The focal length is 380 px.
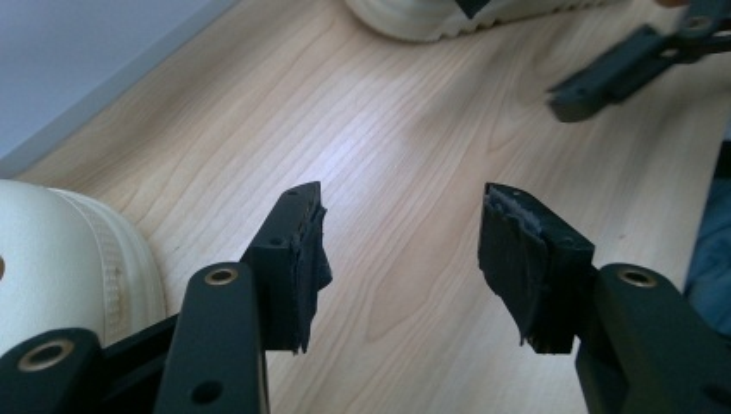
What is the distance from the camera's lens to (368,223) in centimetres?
18.8

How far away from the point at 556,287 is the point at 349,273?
0.113 meters

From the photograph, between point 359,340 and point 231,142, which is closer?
point 359,340

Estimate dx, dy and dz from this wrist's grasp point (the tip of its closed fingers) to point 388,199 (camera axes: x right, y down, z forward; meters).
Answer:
(0.002, -0.006, 0.084)

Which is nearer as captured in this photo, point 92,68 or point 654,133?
point 92,68

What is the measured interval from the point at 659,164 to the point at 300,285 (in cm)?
25.3

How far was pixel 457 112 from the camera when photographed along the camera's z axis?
0.225 m

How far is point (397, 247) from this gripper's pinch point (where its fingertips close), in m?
0.077

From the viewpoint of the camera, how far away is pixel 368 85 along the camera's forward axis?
0.731 ft

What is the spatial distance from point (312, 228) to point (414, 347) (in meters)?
0.103

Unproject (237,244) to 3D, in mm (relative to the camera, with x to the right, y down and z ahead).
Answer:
(-60, 17, 174)

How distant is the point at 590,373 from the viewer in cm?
7.0

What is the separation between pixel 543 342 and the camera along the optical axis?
8.0 centimetres

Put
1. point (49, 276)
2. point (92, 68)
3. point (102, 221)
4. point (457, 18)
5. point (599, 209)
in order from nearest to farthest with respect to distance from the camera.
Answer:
point (49, 276)
point (102, 221)
point (92, 68)
point (599, 209)
point (457, 18)

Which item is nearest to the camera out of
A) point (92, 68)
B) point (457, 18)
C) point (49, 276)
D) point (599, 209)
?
point (49, 276)

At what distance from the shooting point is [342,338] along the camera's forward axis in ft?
0.542

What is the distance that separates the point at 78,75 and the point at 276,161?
109 mm

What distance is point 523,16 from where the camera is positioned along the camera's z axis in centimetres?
26.7

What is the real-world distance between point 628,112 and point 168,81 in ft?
0.939

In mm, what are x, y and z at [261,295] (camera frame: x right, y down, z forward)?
(-21, 18, 76)

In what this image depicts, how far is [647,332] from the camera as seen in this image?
5.7 cm

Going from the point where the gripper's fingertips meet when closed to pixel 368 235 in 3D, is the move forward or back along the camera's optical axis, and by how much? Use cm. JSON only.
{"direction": "forward", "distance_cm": 7.4}

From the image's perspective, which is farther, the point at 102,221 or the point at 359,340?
the point at 359,340

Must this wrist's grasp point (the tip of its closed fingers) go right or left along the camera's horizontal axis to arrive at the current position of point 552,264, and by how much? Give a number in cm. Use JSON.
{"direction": "right", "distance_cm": 2.8}

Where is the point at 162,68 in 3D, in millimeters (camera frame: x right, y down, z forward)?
(-112, -77, 206)

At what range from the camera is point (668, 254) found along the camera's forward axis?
0.208 meters
